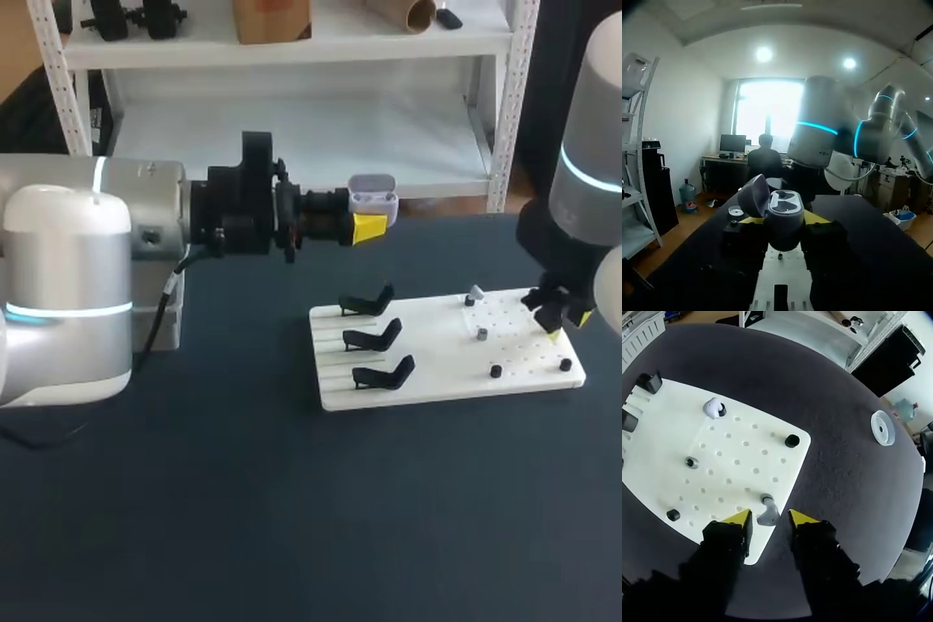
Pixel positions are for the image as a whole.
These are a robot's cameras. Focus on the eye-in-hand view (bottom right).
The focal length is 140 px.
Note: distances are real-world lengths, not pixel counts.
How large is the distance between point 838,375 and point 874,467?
0.523ft

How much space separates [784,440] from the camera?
0.139 metres

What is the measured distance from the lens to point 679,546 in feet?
0.363

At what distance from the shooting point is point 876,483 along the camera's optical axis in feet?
0.560

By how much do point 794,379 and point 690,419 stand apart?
0.461 feet

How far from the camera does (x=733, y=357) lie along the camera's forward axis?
143mm

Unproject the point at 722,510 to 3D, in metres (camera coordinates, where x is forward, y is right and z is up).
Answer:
(0.121, -0.054, -0.043)

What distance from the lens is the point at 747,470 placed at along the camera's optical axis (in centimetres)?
13.0

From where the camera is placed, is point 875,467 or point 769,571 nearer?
point 769,571

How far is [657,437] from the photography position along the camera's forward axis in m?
0.111

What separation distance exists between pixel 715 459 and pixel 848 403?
0.198m

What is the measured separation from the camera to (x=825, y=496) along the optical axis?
15.0 centimetres

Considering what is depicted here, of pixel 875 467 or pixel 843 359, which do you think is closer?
pixel 875 467

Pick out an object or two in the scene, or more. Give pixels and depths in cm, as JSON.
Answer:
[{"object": "white disc", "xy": [885, 427], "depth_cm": 18.4}, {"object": "table", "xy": [846, 495], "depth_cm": 15.6}]

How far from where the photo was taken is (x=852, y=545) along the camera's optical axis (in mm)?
155

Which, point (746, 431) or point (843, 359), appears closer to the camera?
point (746, 431)

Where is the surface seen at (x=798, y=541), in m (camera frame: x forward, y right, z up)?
(0.076, 0.013, -0.047)

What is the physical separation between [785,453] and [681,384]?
0.163 metres
